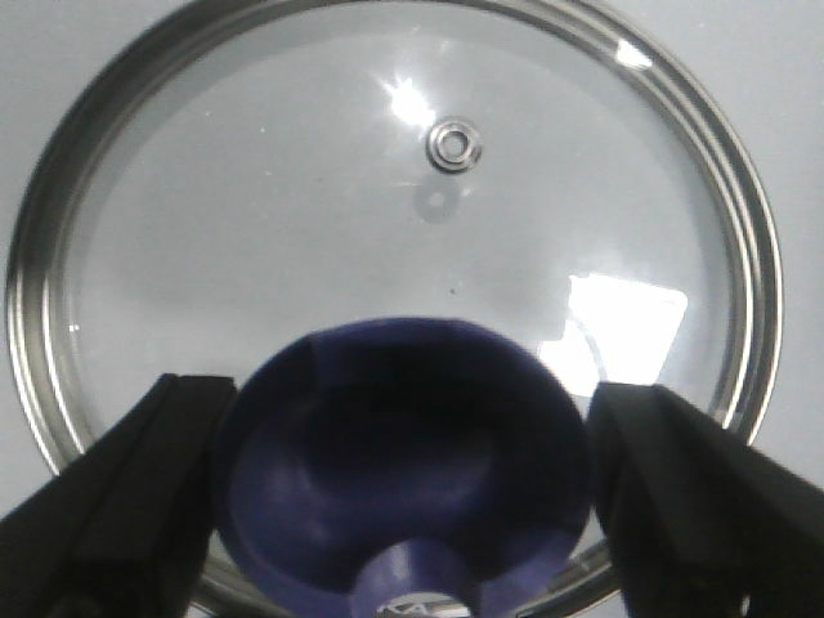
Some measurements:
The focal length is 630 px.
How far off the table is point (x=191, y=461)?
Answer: ~2.8 inches
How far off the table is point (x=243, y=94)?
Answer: ~0.0 inches
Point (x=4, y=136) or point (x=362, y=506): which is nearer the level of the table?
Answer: point (x=4, y=136)
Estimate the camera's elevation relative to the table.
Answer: ~5.7 inches
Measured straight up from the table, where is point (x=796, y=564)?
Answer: ~3.6 inches
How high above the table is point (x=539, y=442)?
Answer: ~2.2 inches
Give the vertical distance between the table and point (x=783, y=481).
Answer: ~3.1 inches
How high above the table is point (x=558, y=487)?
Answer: ~2.3 inches
